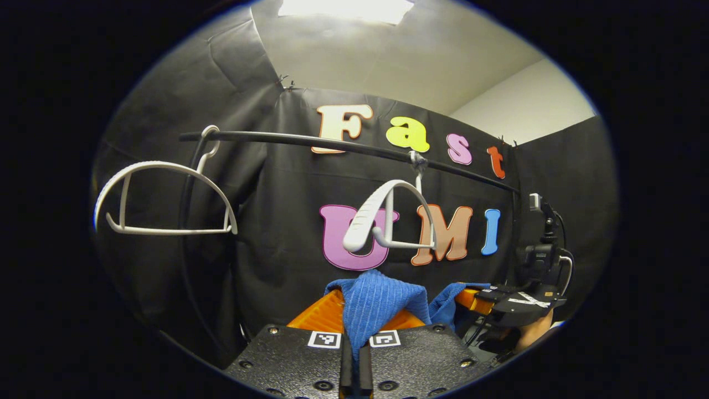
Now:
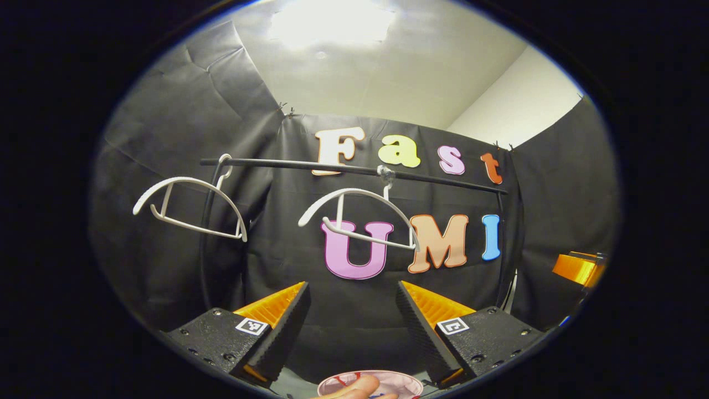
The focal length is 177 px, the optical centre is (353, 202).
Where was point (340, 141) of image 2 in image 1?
[345, 117]
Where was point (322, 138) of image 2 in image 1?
[324, 114]
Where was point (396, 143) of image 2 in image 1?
[405, 125]
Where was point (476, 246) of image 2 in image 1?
[476, 240]
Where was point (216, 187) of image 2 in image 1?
[196, 170]
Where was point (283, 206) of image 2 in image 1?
[278, 187]
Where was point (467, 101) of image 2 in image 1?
[475, 92]
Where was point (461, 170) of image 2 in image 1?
[468, 161]
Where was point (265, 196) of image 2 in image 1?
[257, 175]
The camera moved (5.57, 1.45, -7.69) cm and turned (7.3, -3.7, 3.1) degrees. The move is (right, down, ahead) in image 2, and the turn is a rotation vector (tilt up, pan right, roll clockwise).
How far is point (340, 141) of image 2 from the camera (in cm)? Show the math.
Match in image 1: (345, 117)
Lens distortion: too large to triangulate
Depth by eye ≈ 86.1 cm
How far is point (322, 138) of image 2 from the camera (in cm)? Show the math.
Match in image 1: (324, 114)
Lens distortion: too large to triangulate
Depth by eye ≈ 84.7 cm
